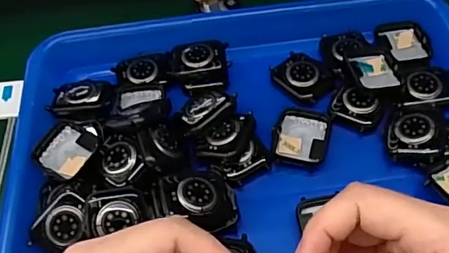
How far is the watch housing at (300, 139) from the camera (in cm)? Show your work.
Opposite edges: (308, 109), (294, 165)
Physical span ≈ 3.9 cm
Apparent span = sqrt((308 - 294)^2 + (165 - 109)^2) = 58 px
Focal length ≈ 480 px
Distance from the camera = focal length * physical span / apparent span = 480 * 3.9 / 58 = 32.3 cm
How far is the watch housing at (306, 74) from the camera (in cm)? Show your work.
Opposite edges: (284, 60), (325, 93)
Physical span ≈ 4.0 cm
Apparent span = sqrt((325 - 284)^2 + (93 - 60)^2) = 53 px
Distance from the camera = focal length * physical span / apparent span = 480 * 4.0 / 53 = 36.2 cm
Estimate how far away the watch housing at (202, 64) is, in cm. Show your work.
Opposite edges: (169, 65), (228, 65)
Physical span ≈ 4.5 cm
Apparent span = 228 - 169 = 59 px
Distance from the camera = focal length * physical span / apparent span = 480 * 4.5 / 59 = 36.6 cm
